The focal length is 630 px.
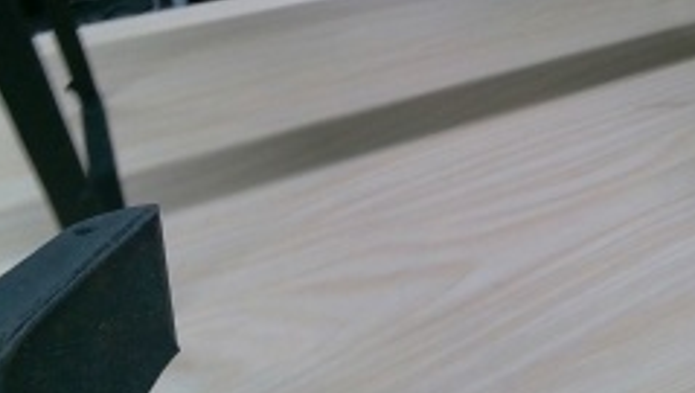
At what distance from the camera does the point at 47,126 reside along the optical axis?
17.9 cm

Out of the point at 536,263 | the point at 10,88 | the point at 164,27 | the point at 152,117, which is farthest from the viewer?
the point at 164,27

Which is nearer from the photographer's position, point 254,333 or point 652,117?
point 254,333

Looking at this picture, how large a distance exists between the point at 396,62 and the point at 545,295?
0.759ft

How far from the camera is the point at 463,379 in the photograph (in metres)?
0.207

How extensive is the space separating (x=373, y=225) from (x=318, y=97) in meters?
0.135

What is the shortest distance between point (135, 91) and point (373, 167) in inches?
7.12

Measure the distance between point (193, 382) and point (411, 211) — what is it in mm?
121

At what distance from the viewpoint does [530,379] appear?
8.06 inches

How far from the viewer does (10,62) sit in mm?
166

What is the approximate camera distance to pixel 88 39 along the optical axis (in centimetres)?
49.5

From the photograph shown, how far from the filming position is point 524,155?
31.8 centimetres

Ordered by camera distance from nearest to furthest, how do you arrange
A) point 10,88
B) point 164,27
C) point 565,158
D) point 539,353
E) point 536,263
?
point 10,88
point 539,353
point 536,263
point 565,158
point 164,27

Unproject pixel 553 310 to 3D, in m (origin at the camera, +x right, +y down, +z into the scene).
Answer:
(0.077, 0.042, 0.229)

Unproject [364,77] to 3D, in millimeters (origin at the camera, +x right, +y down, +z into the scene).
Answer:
(12, -77, 410)

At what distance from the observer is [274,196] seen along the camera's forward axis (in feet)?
0.998

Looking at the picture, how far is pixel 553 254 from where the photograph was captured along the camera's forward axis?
254mm

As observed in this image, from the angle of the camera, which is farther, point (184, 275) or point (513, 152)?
point (513, 152)

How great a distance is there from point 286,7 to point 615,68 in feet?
0.885

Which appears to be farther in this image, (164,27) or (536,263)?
(164,27)

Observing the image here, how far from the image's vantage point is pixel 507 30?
0.462 metres

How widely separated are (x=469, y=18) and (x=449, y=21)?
17 mm

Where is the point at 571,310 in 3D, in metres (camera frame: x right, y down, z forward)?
(0.084, 0.042, 0.228)
